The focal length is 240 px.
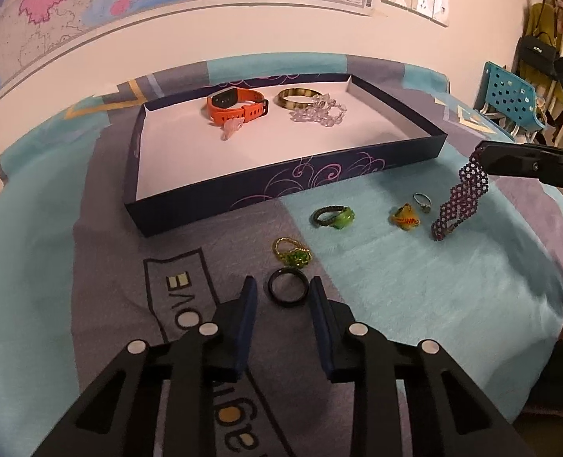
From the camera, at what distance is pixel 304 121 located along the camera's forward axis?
0.798 feet

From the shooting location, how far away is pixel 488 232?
15.8cm

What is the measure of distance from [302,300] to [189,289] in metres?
0.063

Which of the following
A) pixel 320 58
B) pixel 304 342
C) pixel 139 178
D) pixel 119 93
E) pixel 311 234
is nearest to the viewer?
pixel 304 342

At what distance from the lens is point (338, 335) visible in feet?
0.254

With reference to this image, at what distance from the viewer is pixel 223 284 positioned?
12.9 cm

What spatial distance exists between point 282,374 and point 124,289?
0.339 ft

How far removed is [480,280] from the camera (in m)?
0.130

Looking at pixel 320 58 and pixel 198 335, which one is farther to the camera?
pixel 320 58

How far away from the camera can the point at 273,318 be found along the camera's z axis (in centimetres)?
11.9

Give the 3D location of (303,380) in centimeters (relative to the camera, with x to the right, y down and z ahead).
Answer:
(1.0, 7.3, 9.9)

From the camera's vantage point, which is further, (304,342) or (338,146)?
(338,146)

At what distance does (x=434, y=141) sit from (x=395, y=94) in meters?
0.202

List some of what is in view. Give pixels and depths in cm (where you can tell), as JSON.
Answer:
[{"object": "purple beaded bracelet", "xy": [460, 197]}, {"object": "turquoise chair", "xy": [511, 96]}, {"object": "green-gold bead ring", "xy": [292, 252]}, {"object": "black ring", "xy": [287, 285]}, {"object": "yellow-brown bangle", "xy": [296, 98]}, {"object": "dark blue box lid", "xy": [209, 201], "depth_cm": 14.7}]

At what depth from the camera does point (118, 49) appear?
215 mm

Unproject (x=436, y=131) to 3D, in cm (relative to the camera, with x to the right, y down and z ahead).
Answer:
(17.0, -10.5, 21.0)

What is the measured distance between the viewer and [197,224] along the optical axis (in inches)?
6.07

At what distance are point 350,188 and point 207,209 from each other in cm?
10.8
